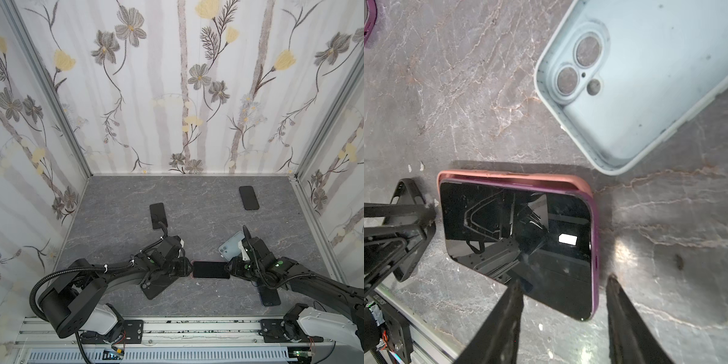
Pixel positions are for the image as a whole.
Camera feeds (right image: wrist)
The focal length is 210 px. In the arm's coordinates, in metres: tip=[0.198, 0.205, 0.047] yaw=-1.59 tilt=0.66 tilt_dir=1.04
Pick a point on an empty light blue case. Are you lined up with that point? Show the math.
Empty light blue case: pixel (657, 79)
Spot straight below the gripper: (584, 266)
Gap right in the picture ≈ 0.029 m
Gap up in the picture ≈ 0.090 m
Picture right, in the arm's axes = (cos(yaw), sin(yaw)) = (cos(-1.59), sin(-1.59)) = (-0.019, -1.000)
Picture up, in the arm's axes = (-sin(yaw), cos(yaw)) = (1.000, -0.019)
Move = gap right · picture right + gap up · picture up = 0.029 · (-0.019, -1.000) + 0.090 · (1.000, -0.019) = (0.089, -0.031) m
Goal = tip + move = (0.198, 0.205) + (0.089, -0.031) = (0.287, 0.174) m
Length of the move = √(0.089² + (-0.031)²) = 0.094 m
Lined up (within 0.02 m)? 0.094 ≥ 0.02, so no
